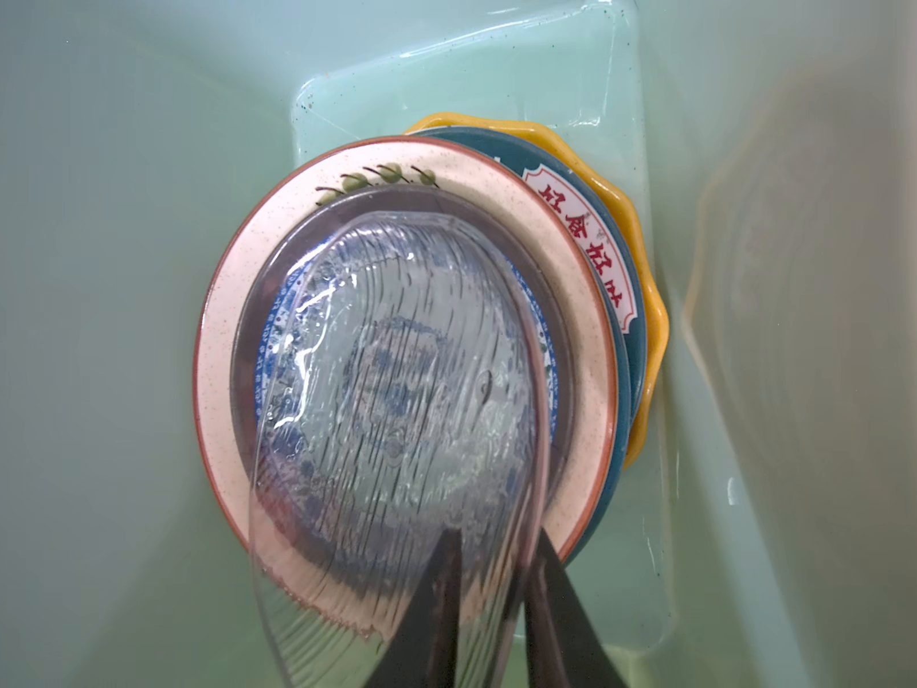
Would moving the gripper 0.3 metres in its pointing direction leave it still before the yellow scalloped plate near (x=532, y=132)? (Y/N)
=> N
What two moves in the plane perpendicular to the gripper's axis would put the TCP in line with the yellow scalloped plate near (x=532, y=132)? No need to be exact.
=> right 2 centimetres / up 8 centimetres
